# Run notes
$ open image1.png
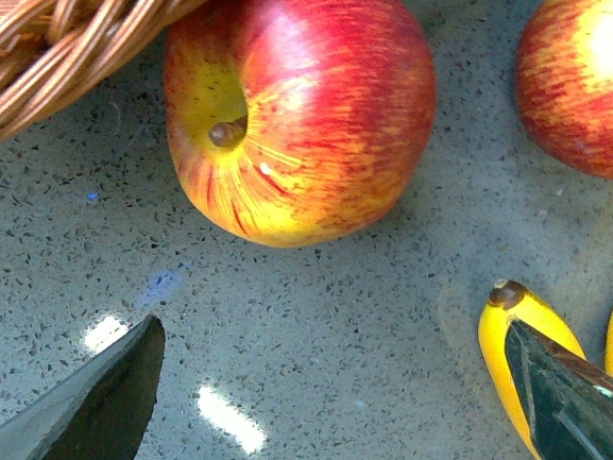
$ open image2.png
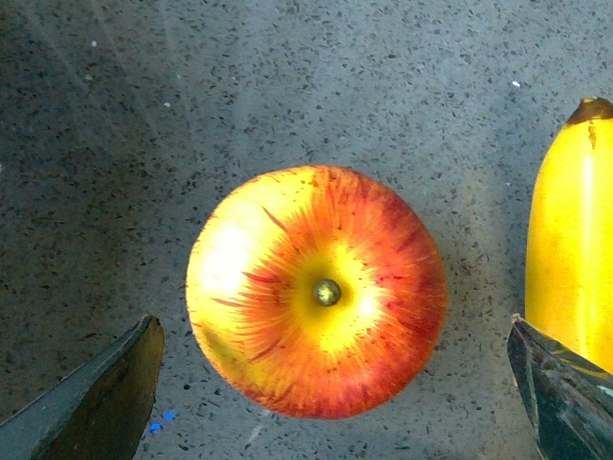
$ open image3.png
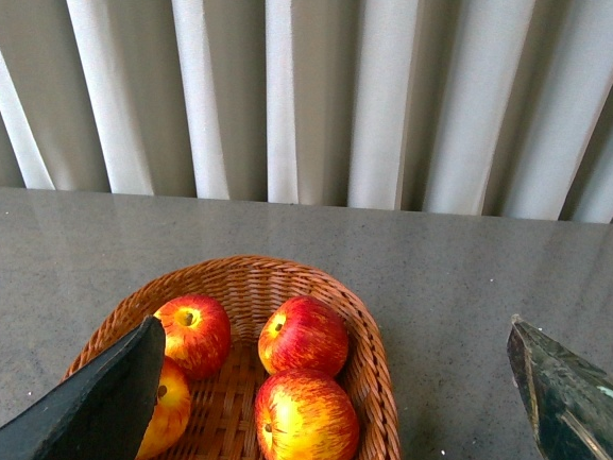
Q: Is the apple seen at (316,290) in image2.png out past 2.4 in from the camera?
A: yes
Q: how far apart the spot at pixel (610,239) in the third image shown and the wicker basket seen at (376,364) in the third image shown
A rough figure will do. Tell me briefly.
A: Best guess: 21 in.
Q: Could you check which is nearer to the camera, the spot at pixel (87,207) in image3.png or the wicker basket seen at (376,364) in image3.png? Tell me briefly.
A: I'd say the wicker basket seen at (376,364) in image3.png.
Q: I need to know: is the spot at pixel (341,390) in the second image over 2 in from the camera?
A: yes
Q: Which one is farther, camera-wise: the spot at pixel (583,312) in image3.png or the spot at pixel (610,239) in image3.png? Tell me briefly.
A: The spot at pixel (610,239) in image3.png is farther.
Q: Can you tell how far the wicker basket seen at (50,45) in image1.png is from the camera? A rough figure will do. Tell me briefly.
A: Its depth is about 3 in.
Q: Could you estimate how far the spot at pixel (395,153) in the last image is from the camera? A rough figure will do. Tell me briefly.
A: Depth: 25 in.
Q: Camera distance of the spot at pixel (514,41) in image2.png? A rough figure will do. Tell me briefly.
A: It's 8 in away.
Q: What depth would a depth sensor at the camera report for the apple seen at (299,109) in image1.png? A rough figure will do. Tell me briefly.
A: Roughly 3 in from the viewpoint.
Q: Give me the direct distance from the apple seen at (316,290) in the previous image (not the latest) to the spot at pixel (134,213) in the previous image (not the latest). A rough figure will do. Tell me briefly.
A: ~4 in
